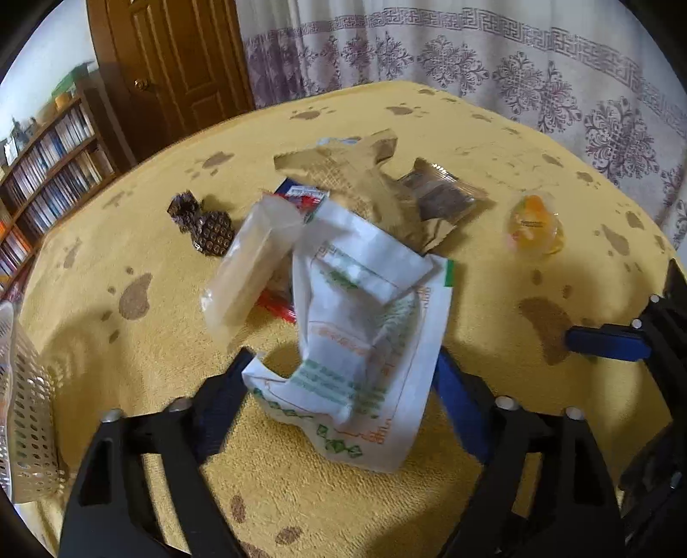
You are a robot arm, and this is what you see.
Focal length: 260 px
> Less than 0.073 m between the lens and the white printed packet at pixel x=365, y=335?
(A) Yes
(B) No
B
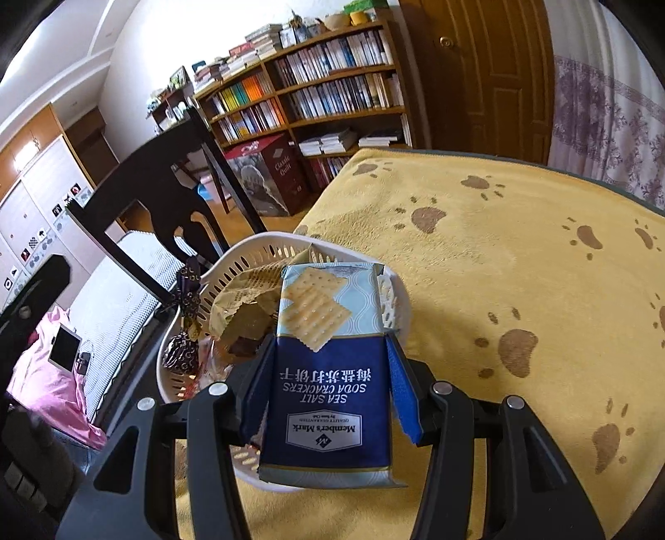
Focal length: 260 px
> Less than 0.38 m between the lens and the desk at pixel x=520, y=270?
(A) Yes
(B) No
A
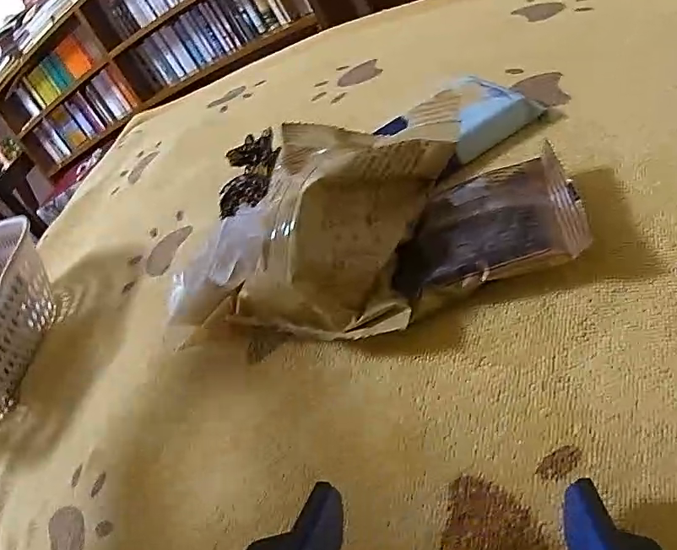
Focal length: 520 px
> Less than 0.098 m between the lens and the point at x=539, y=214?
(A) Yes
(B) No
B
